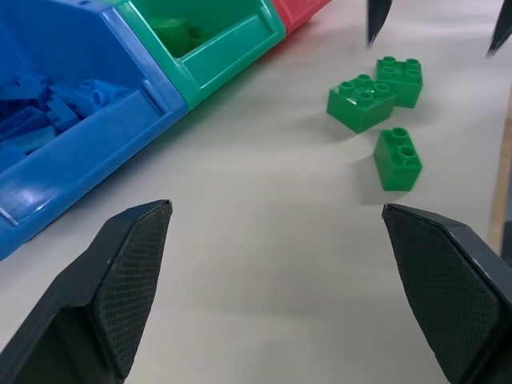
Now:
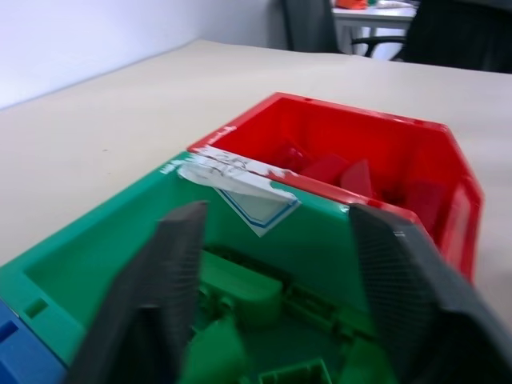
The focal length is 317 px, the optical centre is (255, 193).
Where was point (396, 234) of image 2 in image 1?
on the gripper
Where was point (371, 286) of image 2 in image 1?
on the gripper
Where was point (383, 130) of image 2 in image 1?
out of view
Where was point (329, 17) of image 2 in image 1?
out of view
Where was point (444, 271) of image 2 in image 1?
on the gripper
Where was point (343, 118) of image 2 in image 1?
out of view
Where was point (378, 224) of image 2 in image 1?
on the gripper
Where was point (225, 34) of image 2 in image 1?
out of view
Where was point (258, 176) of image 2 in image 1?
out of view
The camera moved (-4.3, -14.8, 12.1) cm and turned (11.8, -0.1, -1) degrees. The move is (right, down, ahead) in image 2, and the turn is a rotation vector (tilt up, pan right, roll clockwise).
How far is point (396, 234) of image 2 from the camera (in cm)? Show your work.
Same point in image 1: it moves with the camera, so can't triangulate
Depth ~ 7.1 cm
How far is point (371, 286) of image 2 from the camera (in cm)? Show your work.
Same point in image 1: it moves with the camera, so can't triangulate
Depth ~ 8.3 cm
